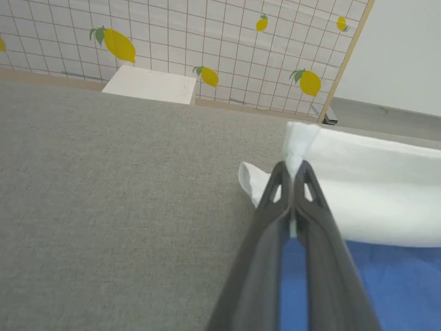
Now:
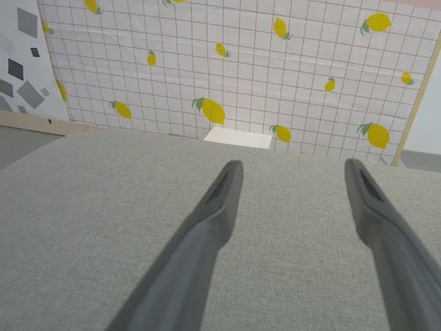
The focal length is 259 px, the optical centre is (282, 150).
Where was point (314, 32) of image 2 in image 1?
out of view
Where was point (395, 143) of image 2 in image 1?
[325, 91]
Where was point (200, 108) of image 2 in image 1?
[101, 40]
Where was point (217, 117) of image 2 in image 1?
[126, 53]
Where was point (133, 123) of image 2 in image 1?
[11, 57]
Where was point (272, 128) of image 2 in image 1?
[196, 69]
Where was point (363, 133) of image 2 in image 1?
[296, 80]
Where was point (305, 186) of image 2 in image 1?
[231, 158]
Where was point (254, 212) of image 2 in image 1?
[169, 198]
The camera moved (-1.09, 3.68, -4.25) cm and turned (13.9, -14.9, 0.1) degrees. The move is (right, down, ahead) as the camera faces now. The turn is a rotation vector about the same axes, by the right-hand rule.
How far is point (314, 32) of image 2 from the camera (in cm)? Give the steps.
Match in image 1: out of view, so can't triangulate
Depth: about 78.2 cm
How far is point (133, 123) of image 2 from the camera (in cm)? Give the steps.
Match in image 1: (11, 57)
Lens distortion: too large to triangulate
Depth: about 99.5 cm
